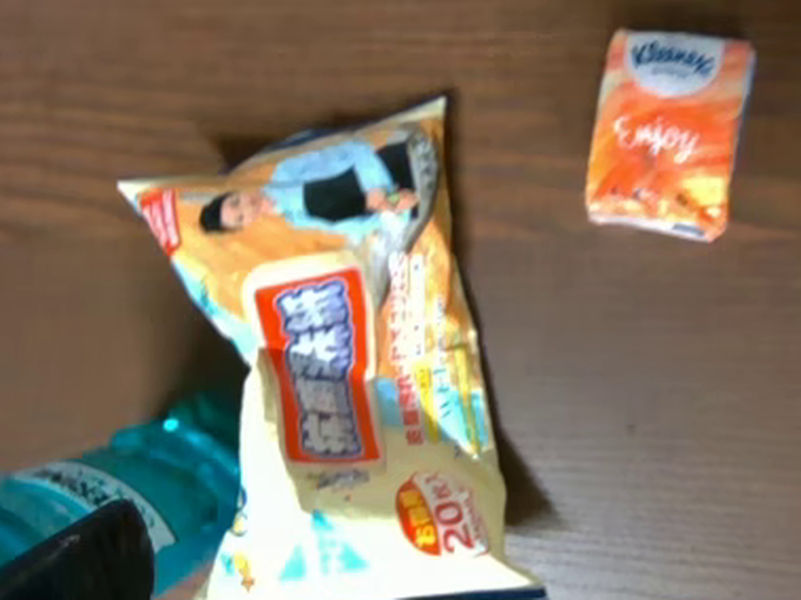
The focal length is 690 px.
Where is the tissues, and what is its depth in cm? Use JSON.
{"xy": [668, 104], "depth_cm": 25.6}
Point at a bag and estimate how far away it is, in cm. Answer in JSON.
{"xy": [341, 364], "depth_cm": 26.3}
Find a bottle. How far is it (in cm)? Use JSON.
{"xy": [24, 520], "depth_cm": 19.8}
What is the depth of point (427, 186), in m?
0.269
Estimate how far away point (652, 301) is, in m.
0.282
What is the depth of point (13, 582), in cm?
7.0
